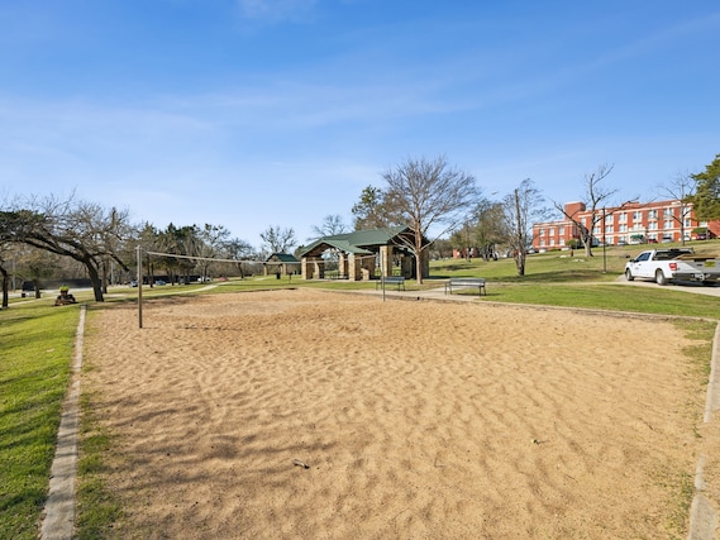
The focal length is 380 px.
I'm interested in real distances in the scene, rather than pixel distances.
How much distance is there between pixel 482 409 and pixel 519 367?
7.69 feet

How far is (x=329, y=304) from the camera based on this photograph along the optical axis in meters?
19.8

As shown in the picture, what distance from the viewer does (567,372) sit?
266 inches

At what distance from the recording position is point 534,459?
3.89 meters

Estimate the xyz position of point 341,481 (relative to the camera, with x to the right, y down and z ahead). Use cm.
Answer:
(-18, 197, 353)

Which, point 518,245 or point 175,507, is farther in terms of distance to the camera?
point 518,245

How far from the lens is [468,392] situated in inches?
230

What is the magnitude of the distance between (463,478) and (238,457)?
2.27 meters

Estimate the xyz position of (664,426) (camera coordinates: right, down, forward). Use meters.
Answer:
(3.56, 1.83, 4.51)

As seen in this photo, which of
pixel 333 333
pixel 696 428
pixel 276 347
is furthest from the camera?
pixel 333 333

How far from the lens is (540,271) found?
3812cm

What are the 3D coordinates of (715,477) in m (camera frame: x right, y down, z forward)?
(3.09, 1.81, 3.37)

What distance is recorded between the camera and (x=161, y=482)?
3460mm

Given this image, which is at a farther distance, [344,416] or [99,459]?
[344,416]

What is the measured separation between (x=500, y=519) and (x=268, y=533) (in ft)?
5.90

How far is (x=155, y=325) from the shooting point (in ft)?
43.7

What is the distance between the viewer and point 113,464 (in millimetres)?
3716

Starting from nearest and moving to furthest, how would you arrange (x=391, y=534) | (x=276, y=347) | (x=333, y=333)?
(x=391, y=534)
(x=276, y=347)
(x=333, y=333)

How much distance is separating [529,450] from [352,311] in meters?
12.4

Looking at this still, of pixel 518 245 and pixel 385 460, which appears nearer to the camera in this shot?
pixel 385 460

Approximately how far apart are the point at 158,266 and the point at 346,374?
5582 centimetres

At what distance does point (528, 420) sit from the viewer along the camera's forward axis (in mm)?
4805

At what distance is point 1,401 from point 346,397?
500 centimetres
